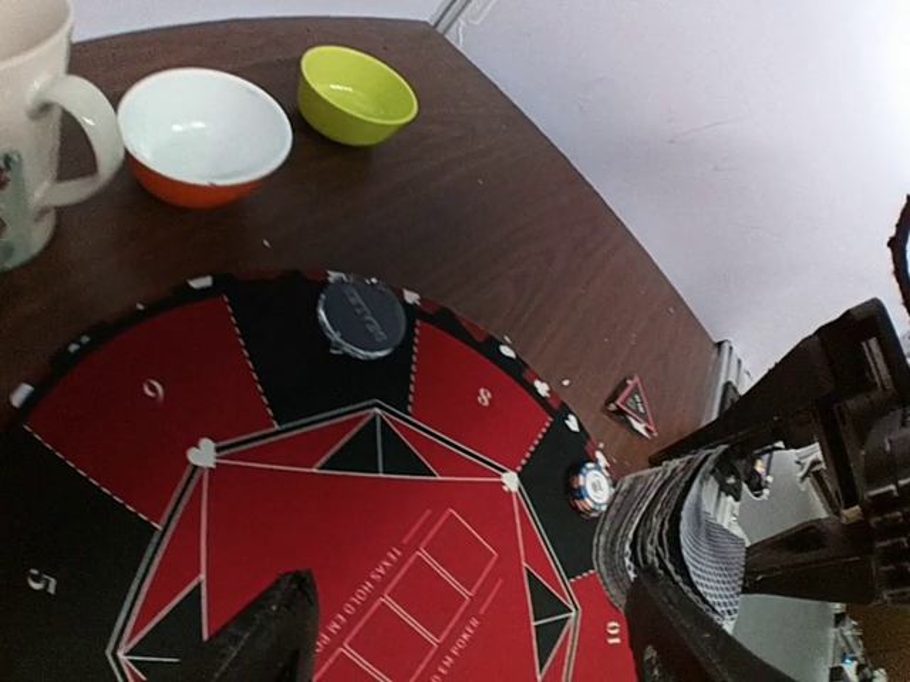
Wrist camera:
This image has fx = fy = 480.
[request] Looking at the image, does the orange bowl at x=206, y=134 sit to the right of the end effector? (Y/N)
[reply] N
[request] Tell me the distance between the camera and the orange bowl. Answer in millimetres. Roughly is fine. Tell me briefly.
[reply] The depth of the orange bowl is 280 mm.
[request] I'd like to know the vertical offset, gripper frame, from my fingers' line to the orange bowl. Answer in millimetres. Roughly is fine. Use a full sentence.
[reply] Measured in the wrist cam image, the orange bowl's vertical distance from the end effector's aim line is 111 mm up.
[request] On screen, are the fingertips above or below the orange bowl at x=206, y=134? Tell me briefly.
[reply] The fingertips appear below the orange bowl at x=206, y=134 in the picture.
